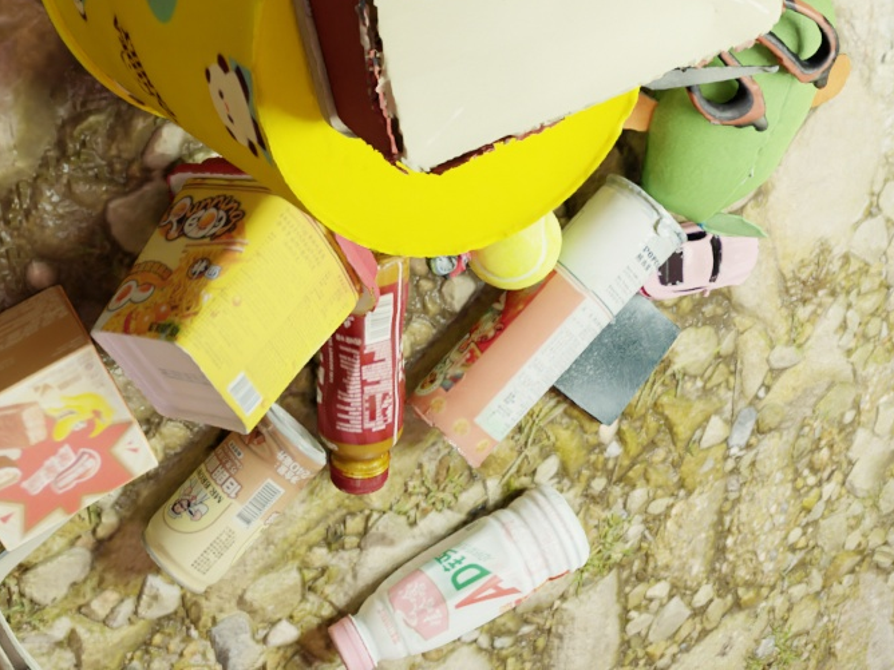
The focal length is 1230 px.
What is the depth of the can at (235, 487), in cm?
78.0
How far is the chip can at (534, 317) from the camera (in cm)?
84.5
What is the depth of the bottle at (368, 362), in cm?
79.1
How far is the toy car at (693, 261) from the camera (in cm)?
91.5
